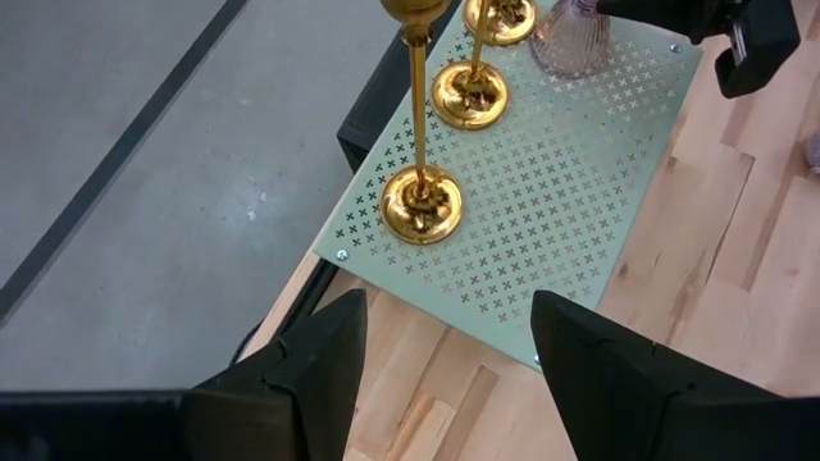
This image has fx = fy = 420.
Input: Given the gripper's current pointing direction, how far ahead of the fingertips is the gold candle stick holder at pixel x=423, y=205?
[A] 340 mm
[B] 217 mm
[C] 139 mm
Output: [B]
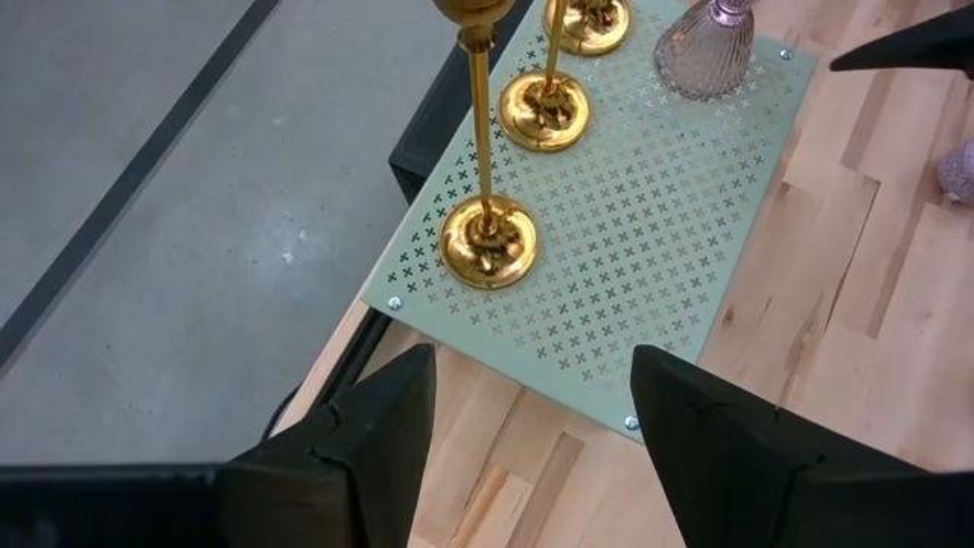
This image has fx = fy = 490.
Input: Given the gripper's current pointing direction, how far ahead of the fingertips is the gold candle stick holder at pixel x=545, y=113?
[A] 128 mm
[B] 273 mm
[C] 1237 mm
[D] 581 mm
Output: [B]
